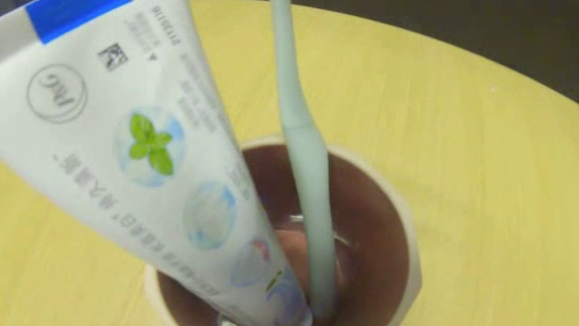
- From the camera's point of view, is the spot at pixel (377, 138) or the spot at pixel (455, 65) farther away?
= spot at pixel (455, 65)
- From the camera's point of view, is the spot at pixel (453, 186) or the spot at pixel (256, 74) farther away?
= spot at pixel (256, 74)
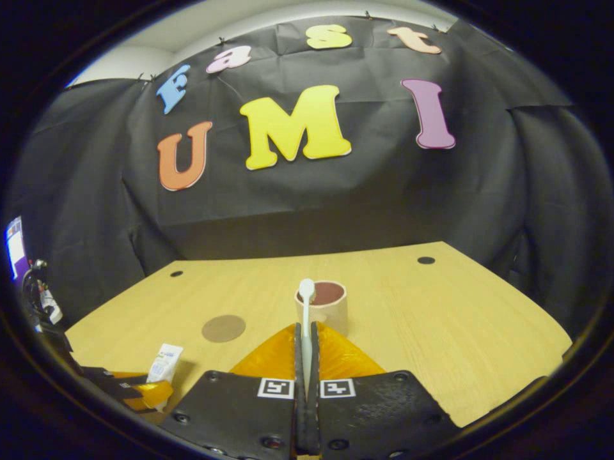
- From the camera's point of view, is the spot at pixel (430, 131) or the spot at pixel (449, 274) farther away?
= spot at pixel (430, 131)
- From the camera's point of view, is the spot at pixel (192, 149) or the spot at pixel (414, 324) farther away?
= spot at pixel (192, 149)
